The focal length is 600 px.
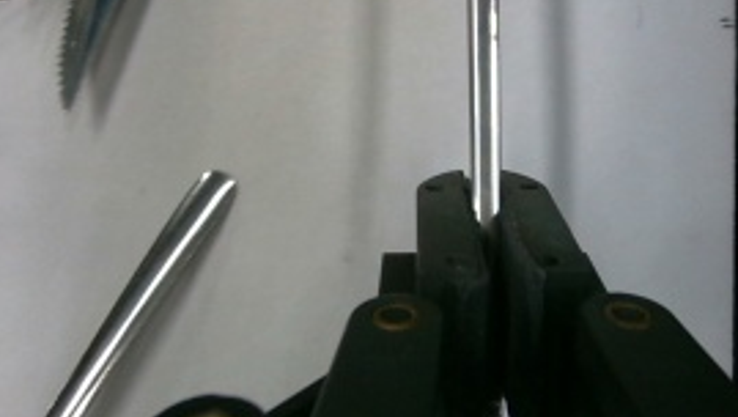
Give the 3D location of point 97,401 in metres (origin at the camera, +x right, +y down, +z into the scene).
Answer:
(-0.065, 0.047, 0.153)

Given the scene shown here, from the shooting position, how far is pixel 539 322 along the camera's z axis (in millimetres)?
76

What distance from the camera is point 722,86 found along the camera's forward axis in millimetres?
130

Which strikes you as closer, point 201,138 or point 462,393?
point 462,393

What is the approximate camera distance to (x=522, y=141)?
0.139 metres

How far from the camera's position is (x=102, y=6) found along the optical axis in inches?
6.22

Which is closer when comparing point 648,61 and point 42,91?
point 648,61

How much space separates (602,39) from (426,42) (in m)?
0.043

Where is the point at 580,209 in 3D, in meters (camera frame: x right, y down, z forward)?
(0.049, 0.000, 0.134)

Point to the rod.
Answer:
(481,42)

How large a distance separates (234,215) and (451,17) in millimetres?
73

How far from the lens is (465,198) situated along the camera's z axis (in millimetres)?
100

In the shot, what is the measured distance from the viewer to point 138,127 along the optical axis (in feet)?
0.525

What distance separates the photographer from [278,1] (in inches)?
6.16

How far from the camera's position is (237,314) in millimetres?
148

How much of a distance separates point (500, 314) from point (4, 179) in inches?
5.55

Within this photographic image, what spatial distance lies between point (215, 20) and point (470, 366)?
120 millimetres

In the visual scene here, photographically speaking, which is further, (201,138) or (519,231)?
(201,138)
